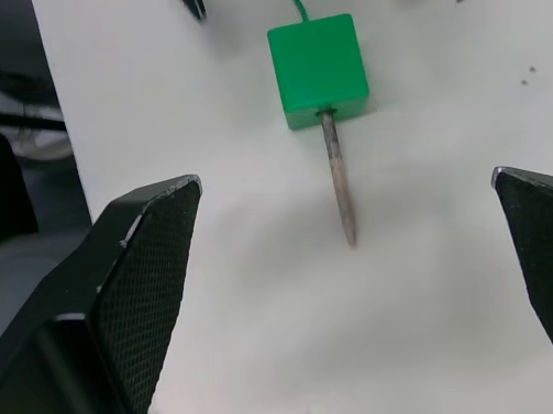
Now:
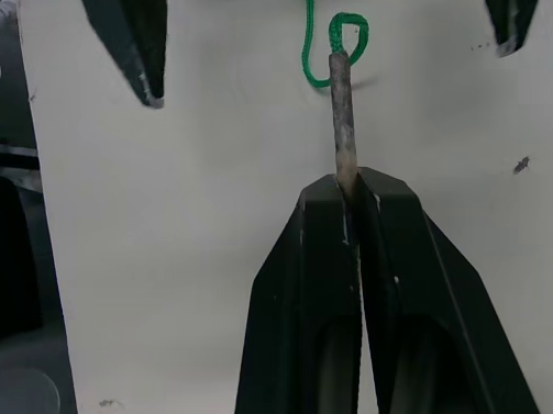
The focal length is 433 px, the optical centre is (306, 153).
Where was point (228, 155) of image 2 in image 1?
[205, 2]
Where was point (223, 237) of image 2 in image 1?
[205, 70]
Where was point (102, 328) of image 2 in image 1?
[105, 152]
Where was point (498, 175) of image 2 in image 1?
[441, 5]
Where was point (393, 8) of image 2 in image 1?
out of view
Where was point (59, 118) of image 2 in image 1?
out of view
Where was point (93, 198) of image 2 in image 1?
[89, 47]
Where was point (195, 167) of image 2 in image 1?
[177, 14]
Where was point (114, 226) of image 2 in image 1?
[109, 68]
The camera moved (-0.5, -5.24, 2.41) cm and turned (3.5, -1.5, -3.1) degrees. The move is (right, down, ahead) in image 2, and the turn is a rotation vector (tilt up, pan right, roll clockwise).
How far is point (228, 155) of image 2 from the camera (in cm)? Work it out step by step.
Match in image 1: (205, 2)
Lens distortion: small
With the camera's turn undone = (205, 2) rotated by (-3.5, 1.5, 3.1) degrees = (226, 27)
Parallax in y = 27 - 155 = -128 px
Pixels from centre = 27 - 153 = -126 px
Depth = (focal length · move down - pixels from centre · move ahead) / parallax = (433 · (-5.24) - (-126) · 2.41) / (-128) = (-2268.92 - (-303.66)) / (-128) = -1965.26 / (-128) = 15.4 cm
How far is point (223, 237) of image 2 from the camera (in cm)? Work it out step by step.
Match in image 1: (205, 70)
Lens distortion: small
With the camera's turn undone = (205, 70) rotated by (-3.5, 1.5, 3.1) degrees = (222, 93)
Parallax in y = 93 - 237 = -144 px
Pixels from centre = 93 - 153 = -60 px
Depth = (focal length · move down - pixels from centre · move ahead) / parallax = (433 · (-5.24) - (-60) · 2.41) / (-144) = (-2268.92 - (-144.6)) / (-144) = -2124.32 / (-144) = 14.8 cm
